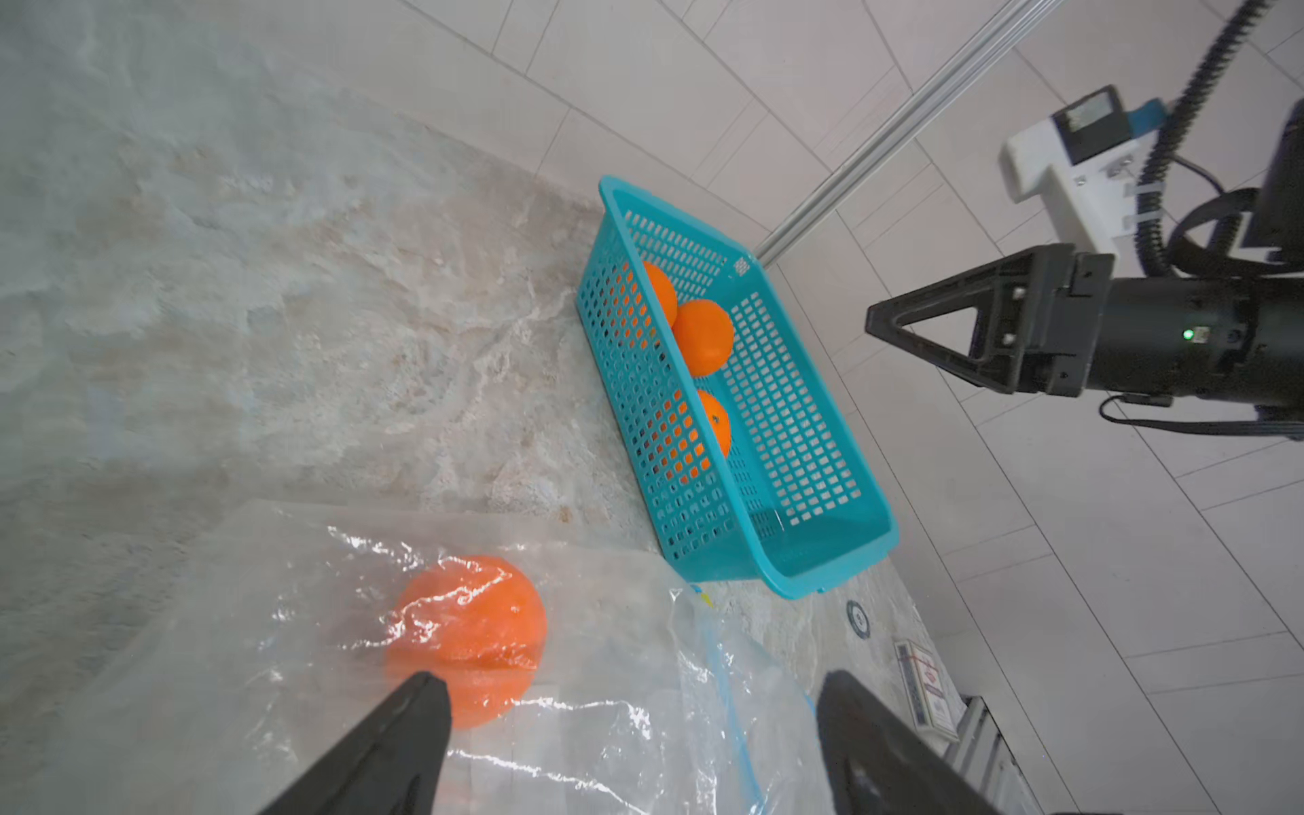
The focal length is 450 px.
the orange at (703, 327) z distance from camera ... 46 cm
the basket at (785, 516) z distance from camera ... 51 cm
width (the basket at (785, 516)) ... 33 cm
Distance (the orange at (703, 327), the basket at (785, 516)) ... 22 cm
